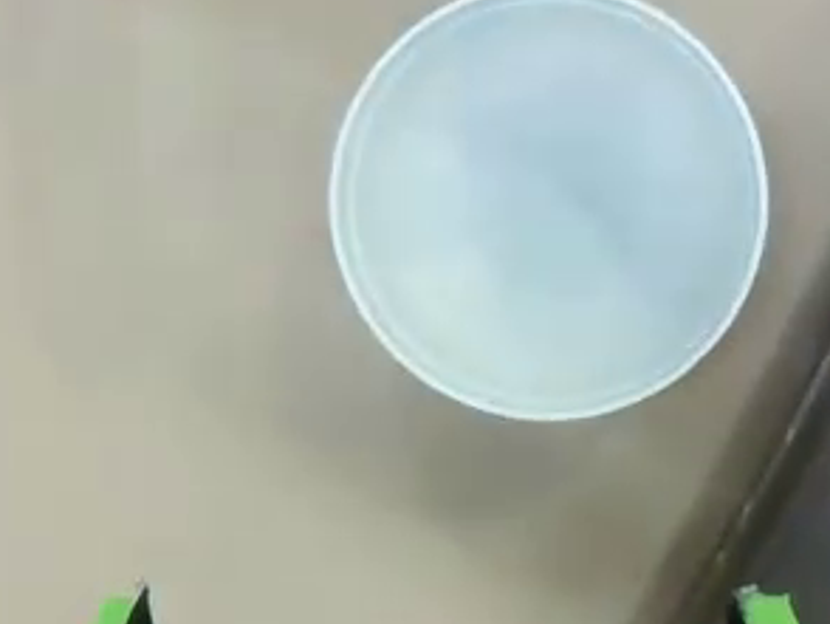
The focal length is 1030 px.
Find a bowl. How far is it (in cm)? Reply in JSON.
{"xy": [551, 193], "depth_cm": 29.9}
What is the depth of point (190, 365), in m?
0.335
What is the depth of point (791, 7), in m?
0.280
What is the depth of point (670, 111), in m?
0.268
